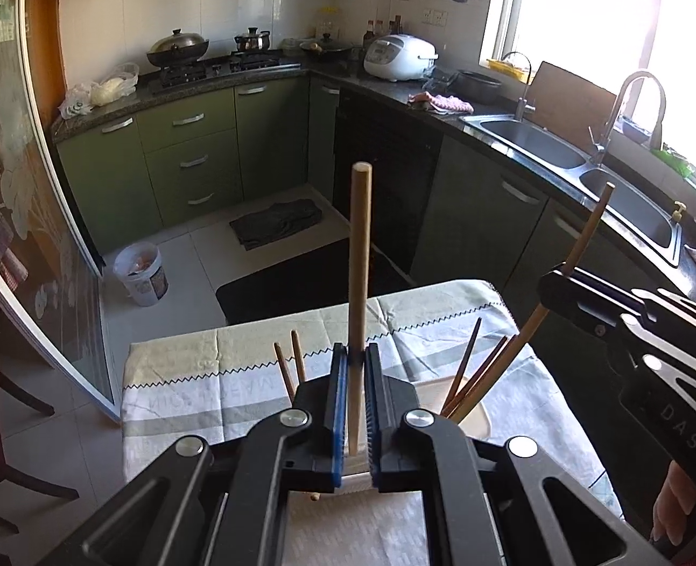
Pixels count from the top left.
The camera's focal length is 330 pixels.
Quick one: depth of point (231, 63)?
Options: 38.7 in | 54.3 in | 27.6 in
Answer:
54.3 in
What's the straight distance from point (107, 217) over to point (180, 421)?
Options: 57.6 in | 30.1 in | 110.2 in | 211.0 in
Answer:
57.6 in
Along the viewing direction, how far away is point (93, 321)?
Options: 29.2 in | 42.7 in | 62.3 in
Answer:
42.7 in
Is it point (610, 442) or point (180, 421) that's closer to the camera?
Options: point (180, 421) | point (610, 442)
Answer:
point (180, 421)
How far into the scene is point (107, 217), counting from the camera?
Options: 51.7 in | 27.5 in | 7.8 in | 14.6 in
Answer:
51.7 in
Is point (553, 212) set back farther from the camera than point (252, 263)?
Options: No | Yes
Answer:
No
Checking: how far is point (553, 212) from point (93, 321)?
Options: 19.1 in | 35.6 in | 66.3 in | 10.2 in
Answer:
66.3 in
